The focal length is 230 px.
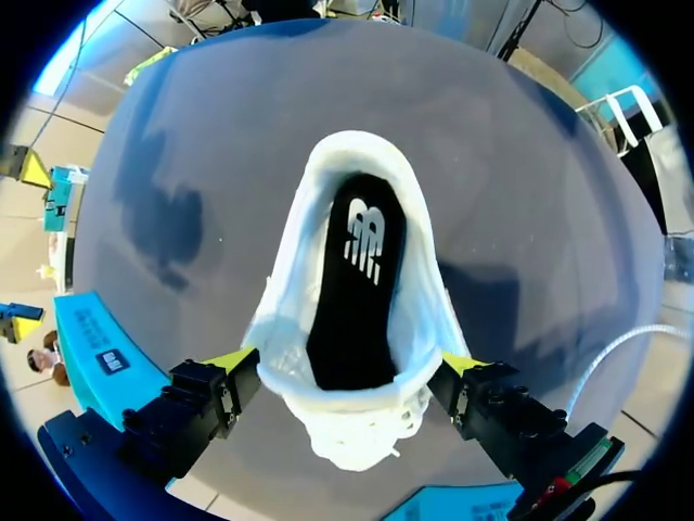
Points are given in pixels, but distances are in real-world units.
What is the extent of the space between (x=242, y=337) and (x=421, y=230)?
0.215 meters

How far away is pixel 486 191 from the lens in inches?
7.55

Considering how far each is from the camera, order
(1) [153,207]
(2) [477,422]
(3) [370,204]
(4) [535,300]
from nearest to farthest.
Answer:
1. (2) [477,422]
2. (3) [370,204]
3. (4) [535,300]
4. (1) [153,207]

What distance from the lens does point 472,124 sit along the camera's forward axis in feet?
0.624

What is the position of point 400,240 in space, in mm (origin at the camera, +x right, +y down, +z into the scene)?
(38, -17, 154)

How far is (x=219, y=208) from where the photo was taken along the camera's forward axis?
0.754ft

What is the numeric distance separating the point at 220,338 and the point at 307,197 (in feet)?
0.677

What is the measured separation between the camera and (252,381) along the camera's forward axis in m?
0.088

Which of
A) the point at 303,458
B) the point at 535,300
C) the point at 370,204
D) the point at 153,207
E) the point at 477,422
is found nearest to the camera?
the point at 477,422

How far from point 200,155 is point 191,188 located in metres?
0.046

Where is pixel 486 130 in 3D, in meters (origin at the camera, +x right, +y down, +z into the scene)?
(0.158, -0.151, 0.188)

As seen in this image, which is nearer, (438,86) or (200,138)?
(438,86)

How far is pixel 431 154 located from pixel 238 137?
8.77 inches

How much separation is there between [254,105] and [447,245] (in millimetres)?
281

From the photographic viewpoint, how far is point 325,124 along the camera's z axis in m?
0.212

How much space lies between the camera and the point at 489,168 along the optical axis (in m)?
0.190

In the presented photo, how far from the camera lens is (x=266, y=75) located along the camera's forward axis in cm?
22.1

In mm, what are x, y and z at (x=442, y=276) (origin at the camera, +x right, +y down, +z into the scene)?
(91, 10, 201)

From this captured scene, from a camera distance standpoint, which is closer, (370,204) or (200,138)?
(370,204)

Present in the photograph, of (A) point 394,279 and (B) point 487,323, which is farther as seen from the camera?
(B) point 487,323

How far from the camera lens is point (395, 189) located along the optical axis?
0.352 feet

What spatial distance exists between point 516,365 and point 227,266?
0.346 meters

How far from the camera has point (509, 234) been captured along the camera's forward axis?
0.621 feet
